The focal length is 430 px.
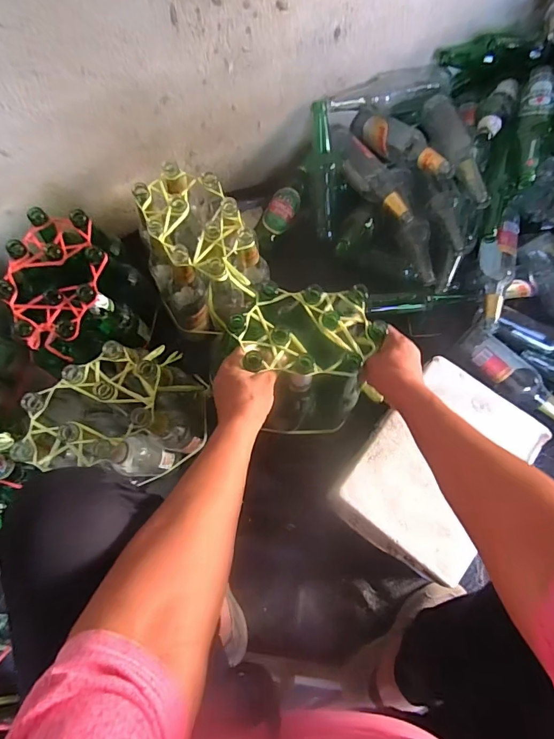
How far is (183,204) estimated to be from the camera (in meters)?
0.702

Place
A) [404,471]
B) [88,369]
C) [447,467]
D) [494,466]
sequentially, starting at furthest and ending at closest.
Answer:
[404,471] > [88,369] > [447,467] > [494,466]

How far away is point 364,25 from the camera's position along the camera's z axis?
2.333 ft

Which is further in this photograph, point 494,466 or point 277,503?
point 277,503

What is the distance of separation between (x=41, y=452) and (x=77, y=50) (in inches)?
21.78

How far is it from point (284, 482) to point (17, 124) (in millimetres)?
740

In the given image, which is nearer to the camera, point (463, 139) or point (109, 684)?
point (109, 684)

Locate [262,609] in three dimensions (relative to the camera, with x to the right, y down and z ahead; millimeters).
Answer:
(-26, 428, 762)

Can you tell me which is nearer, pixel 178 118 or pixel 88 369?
pixel 88 369

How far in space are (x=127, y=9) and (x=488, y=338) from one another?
2.596ft

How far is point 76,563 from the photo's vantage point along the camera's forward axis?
1.157ft

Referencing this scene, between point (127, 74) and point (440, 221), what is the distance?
591 millimetres

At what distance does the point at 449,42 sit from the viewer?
823 mm

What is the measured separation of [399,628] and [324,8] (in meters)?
0.997

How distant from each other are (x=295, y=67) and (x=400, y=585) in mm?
921

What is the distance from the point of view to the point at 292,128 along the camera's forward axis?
0.863 metres

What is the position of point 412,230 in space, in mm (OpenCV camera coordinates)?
(270, -277, 852)

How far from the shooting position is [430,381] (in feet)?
2.466

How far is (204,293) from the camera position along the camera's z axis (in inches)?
29.77

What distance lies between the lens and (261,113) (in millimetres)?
796

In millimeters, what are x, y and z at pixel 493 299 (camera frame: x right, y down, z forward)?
(408, -132, 804)

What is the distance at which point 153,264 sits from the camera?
76.8cm

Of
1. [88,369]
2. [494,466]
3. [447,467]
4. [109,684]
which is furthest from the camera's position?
[88,369]
